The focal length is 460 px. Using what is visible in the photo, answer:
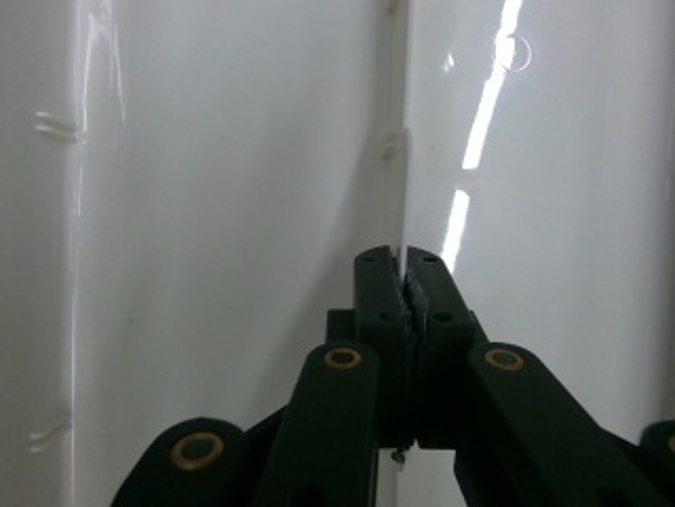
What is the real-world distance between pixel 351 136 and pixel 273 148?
0.031 metres

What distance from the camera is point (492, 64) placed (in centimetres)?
17.5

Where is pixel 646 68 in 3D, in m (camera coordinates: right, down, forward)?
(0.123, -0.073, 0.176)

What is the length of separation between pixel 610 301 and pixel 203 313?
0.162m

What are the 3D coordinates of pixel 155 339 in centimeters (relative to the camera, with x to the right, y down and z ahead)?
(-7.1, 3.3, 18.1)

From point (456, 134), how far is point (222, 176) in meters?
0.092

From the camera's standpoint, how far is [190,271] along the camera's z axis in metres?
0.180

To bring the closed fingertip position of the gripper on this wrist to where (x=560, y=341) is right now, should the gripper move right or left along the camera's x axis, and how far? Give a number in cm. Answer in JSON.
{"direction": "right", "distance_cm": 7.6}

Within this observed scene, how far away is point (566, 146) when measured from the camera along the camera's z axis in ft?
0.581

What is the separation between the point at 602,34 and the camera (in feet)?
0.575

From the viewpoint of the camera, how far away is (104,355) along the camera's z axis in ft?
0.593

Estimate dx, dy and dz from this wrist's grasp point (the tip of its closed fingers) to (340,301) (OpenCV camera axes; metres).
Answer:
(-0.013, 0.011, 0.067)

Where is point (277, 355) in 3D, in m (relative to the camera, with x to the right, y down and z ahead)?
(-0.023, 0.040, 0.181)

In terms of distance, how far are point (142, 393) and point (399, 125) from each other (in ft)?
0.476

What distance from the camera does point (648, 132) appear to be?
0.580 feet

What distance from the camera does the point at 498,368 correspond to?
0.072 metres

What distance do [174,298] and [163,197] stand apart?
3.9cm

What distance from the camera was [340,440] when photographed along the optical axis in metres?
0.057

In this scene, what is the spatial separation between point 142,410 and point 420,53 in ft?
0.578

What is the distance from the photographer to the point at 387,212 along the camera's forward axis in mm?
179

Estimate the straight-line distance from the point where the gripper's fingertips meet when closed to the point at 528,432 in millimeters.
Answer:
58

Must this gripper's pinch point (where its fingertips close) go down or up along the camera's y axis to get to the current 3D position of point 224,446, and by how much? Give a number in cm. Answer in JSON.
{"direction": "down", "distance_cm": 1.7}
